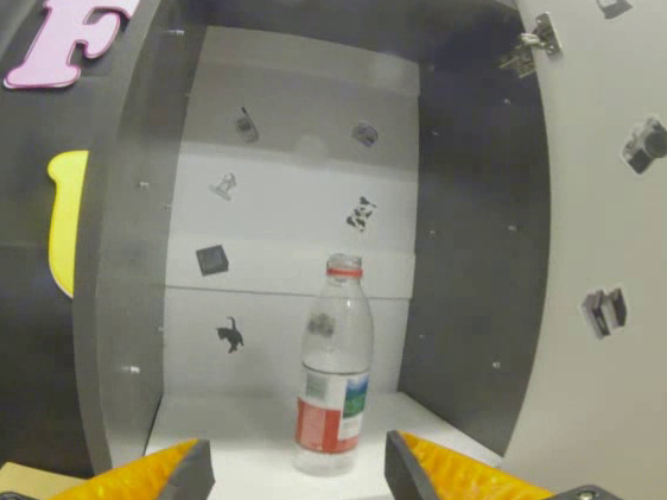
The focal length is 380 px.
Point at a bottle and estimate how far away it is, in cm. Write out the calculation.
Pixel: (341, 328)
Opposite edges: (302, 362), (370, 368)
Span in pixels = √((370 − 302)² + (368 − 362)²) = 68 px
True span ≈ 5.6 cm
Depth = focal length × true span / span in pixels = 380 × 5.6 / 68 = 31.3 cm
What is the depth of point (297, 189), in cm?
53.6
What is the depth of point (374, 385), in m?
0.559
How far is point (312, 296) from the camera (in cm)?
54.0
